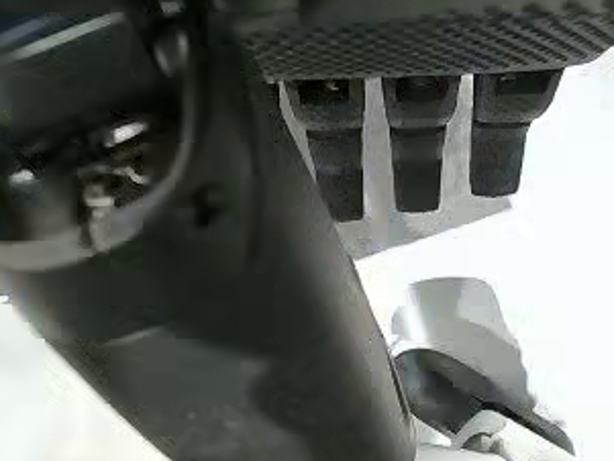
Q1. How do point <482, 160> and point <309, 247> compare, which is closer to the camera? Reply in plain English.
A1. Point <309, 247>, it seems.

Q2. I'd like the distance from the camera to point <200, 9>. Reply in plain English.
A2. Roughly 0.052 metres from the viewpoint.

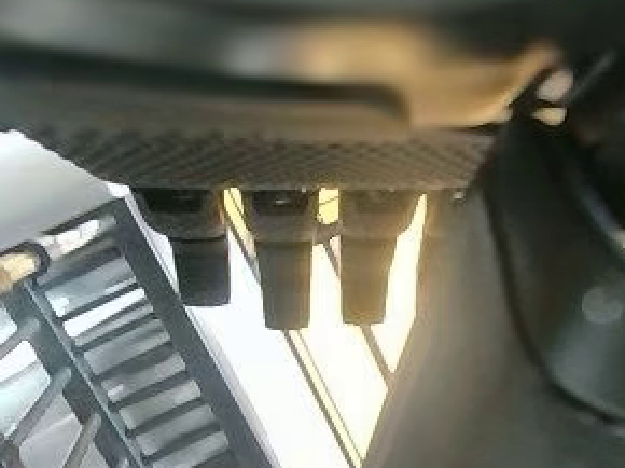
Q3. I'd like the distance from the camera to point <95, 44>. Reply in plain English.
A3. Roughly 0.058 metres from the viewpoint.

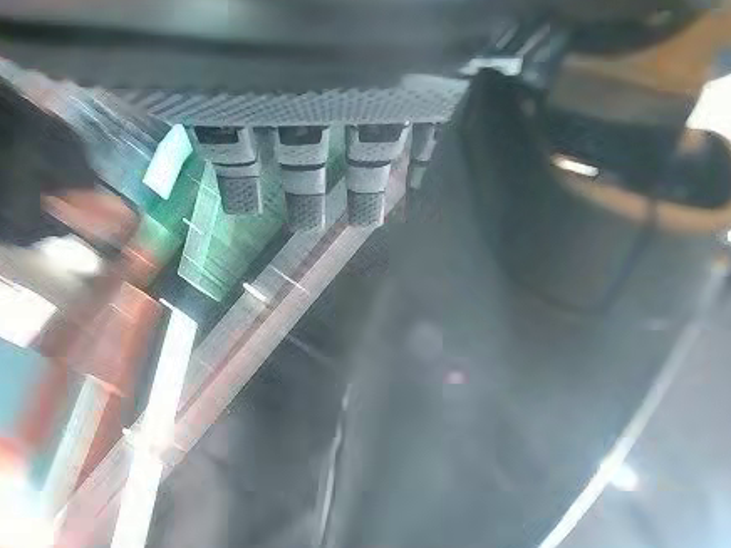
Q4. I'd like the distance from the camera to point <203, 116>. Reply in plain English.
A4. Roughly 0.081 metres from the viewpoint.

